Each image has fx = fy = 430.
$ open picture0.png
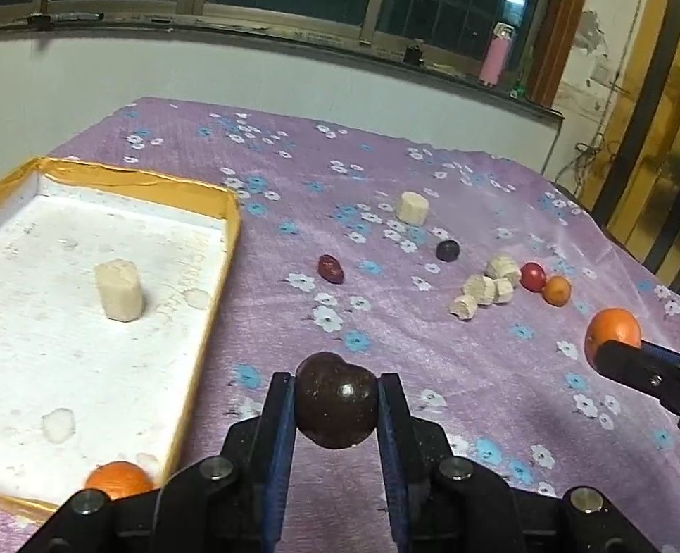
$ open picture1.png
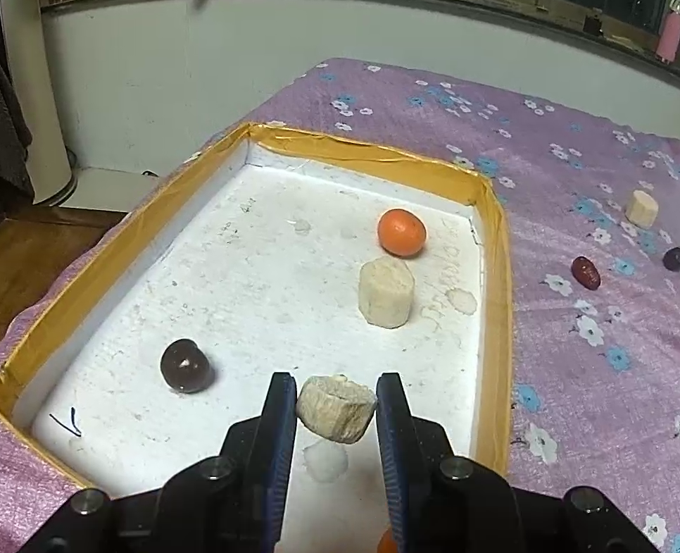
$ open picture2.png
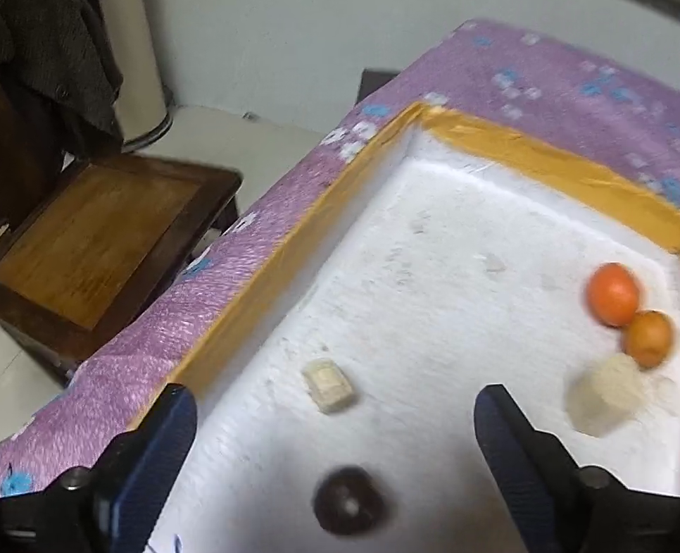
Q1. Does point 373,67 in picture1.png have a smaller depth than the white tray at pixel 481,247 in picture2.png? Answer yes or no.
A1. no

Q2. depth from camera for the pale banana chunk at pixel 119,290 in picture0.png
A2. 0.247 m

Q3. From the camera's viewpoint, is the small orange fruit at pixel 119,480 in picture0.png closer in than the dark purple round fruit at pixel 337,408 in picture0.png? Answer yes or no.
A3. no

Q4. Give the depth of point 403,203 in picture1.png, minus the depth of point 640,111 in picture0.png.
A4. -0.840 m

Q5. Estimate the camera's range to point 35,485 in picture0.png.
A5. 0.154 m

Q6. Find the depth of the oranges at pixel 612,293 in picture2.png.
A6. 0.187 m

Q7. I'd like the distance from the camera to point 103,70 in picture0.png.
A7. 1.158 m

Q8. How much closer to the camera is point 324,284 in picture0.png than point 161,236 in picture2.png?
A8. 0.264 m

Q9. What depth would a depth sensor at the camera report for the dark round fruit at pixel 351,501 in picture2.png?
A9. 0.130 m

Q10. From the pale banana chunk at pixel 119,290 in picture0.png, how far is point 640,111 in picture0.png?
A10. 1.645 m

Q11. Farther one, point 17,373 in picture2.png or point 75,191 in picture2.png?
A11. point 17,373 in picture2.png

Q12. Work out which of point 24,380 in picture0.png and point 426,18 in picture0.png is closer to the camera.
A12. point 24,380 in picture0.png

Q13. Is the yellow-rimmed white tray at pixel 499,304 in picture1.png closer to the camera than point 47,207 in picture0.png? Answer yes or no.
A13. yes

